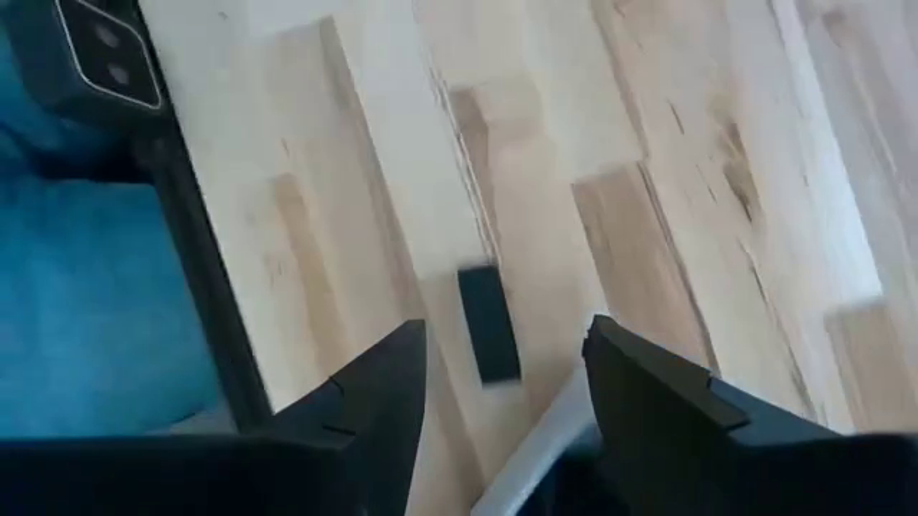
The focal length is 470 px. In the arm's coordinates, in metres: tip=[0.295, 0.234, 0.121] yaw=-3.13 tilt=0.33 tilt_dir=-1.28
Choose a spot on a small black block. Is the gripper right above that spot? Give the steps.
Small black block: pixel (488, 324)
Where the gripper would land: (511, 284)
Offset right in the image ~ -0.011 m
Offset up in the image ~ -0.018 m
Image right, in the arm's axes = (cos(yaw), sin(yaw)) = (cos(-3.13), sin(-3.13)) = (-1.000, -0.012)
Image up, in the arm's axes = (-sin(yaw), cos(yaw)) = (0.012, -1.000)
Move = offset right * image right + offset up * image up = -0.011 * (-1.000, -0.012) + (-0.018) * (0.012, -1.000) = (0.011, 0.018) m
New position = tip + move = (0.295, 0.234) + (0.011, 0.018) = (0.306, 0.252) m
Distance to move = sqrt(0.011**2 + 0.018**2) = 0.021 m
Lined up (within 0.02 m)? 0.021 >= 0.02, so no
